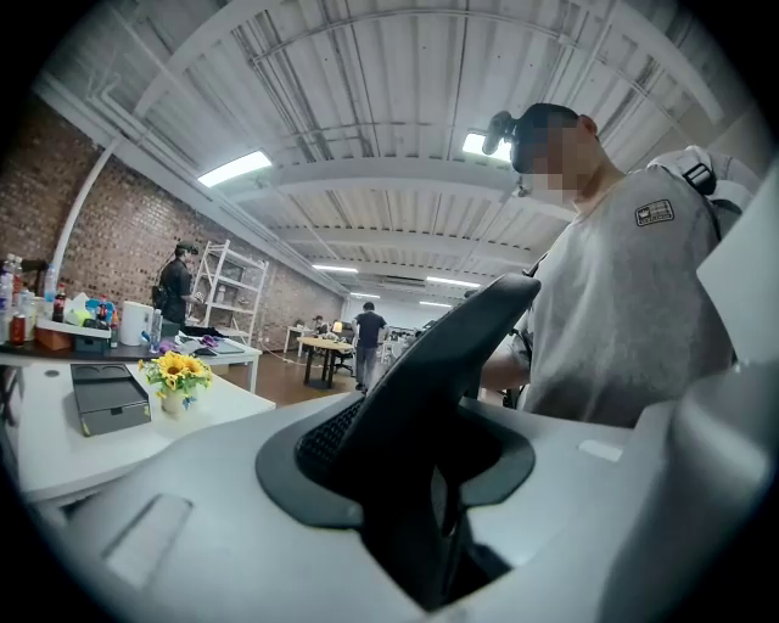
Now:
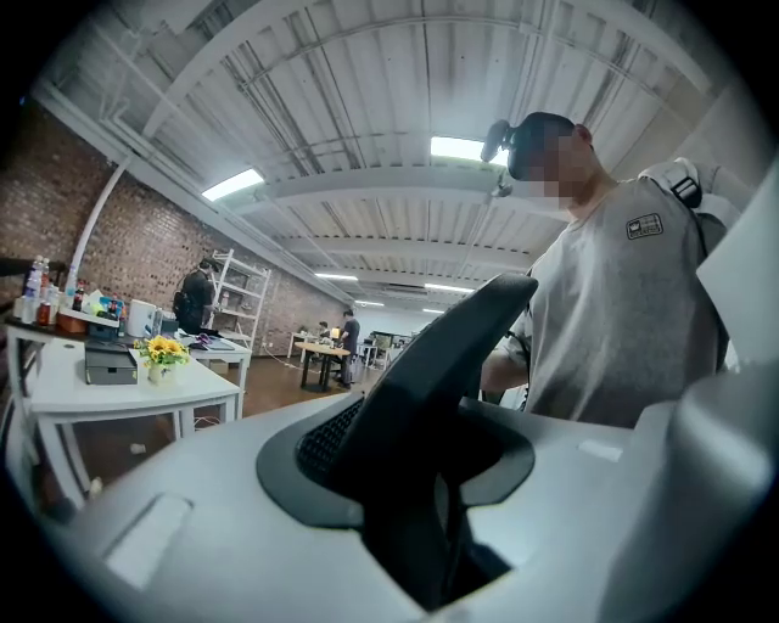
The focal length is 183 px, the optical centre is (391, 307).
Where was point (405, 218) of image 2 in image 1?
[413, 210]
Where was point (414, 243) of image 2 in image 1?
[418, 236]
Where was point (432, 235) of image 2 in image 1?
[438, 228]
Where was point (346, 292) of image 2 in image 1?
[341, 284]
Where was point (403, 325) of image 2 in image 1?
[399, 317]
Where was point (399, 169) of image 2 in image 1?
[415, 161]
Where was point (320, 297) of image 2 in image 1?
[315, 289]
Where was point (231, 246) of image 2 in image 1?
[226, 236]
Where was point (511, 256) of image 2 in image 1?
[514, 251]
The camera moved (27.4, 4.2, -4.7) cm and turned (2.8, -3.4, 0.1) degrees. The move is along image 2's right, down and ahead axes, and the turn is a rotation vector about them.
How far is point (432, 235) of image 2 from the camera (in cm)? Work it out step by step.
Match in image 1: (438, 228)
Lens distortion: small
With the camera's turn undone = (438, 228) rotated by (-2.8, 3.4, -0.1) degrees = (449, 237)
Parallax in x = 449 − 432 = 17 px
Pixels from centre = 449 − 391 = 58 px
Depth = (focal length × move right − pixels from centre × move ahead) ÷ parallax = (183 × 27.4 − 58 × (-4.7)) ÷ 17 = (5014.2 − (-272.6)) ÷ 17 = 5286.8 ÷ 17 = 311.0 cm
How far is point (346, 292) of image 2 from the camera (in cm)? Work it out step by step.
Match in image 1: (341, 284)
Lens distortion: small
With the camera's turn undone = (341, 284) rotated by (-2.8, 3.4, -0.1) degrees = (353, 293)
Parallax in x = 353 − 346 = 7 px, too small to triangulate
Depth by eye ≈ 519.6 cm
